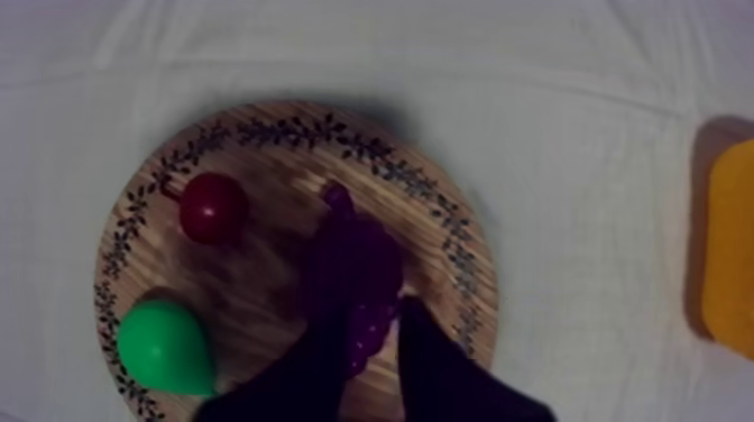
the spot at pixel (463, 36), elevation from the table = 0 centimetres
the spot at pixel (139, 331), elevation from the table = 5 centimetres
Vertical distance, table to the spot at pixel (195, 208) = 4 centimetres
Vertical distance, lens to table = 30 centimetres
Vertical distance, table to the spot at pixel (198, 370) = 3 centimetres
